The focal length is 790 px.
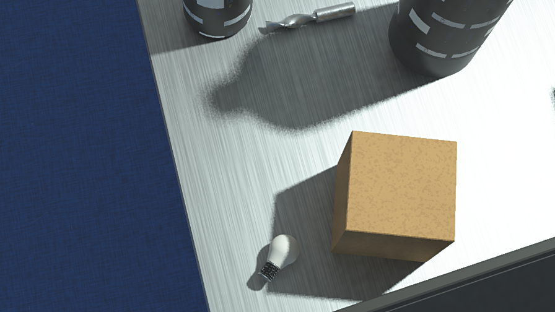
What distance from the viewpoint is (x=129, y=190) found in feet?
5.175

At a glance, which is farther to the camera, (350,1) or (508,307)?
(350,1)

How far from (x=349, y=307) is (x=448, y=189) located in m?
0.193

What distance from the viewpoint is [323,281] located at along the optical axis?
2.280 ft

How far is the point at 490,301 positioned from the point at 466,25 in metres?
0.240

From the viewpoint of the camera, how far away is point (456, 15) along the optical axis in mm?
643

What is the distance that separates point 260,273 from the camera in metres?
0.675

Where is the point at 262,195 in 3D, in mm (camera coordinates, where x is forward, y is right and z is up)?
(715, -14, -36)

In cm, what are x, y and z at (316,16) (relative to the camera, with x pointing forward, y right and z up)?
(76.0, 3.7, 13.4)

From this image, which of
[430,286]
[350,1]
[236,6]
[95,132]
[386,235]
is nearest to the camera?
[430,286]

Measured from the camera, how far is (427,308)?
497 millimetres

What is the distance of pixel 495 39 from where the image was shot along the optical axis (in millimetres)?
776

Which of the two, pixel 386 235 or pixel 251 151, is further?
pixel 251 151

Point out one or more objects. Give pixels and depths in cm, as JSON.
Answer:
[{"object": "box", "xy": [394, 197], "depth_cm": 62.2}, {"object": "bulb", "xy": [279, 255], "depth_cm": 67.6}]

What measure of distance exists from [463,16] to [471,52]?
0.278 feet

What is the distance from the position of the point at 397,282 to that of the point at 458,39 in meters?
0.219

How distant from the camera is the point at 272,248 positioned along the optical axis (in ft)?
2.231

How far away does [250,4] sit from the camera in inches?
28.87
